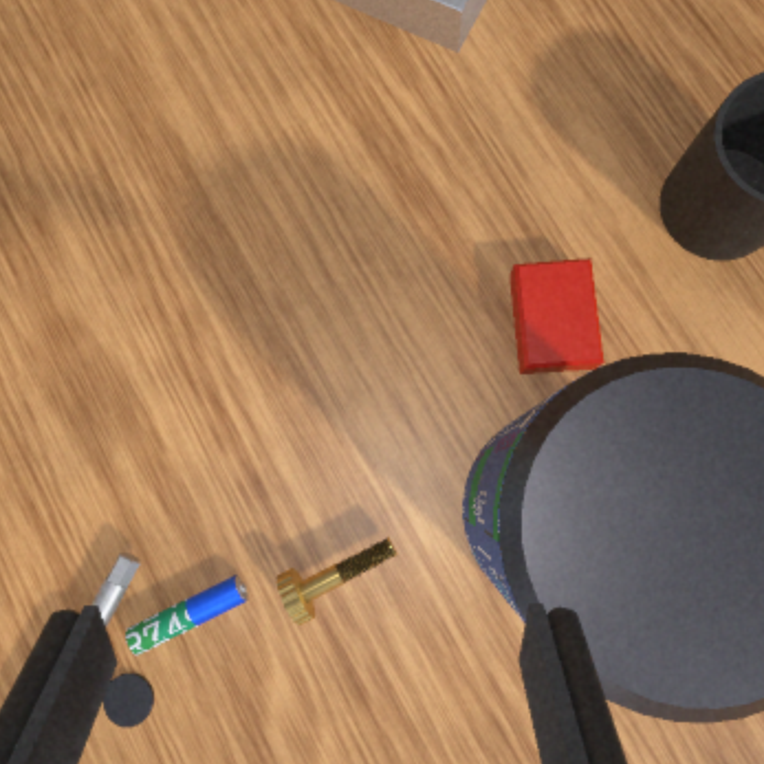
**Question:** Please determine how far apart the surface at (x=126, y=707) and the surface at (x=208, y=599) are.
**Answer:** Approx. 5 cm

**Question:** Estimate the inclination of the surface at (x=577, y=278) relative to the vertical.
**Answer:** Approx. 89 degrees

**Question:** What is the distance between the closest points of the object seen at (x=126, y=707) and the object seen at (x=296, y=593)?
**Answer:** Approx. 6 cm

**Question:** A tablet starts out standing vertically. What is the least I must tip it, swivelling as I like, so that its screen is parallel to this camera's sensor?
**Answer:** Approx. 80 degrees

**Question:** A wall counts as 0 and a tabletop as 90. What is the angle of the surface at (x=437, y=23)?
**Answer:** Approx. 0 degrees

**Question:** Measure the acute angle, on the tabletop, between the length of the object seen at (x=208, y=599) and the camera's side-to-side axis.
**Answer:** Approx. 26 degrees

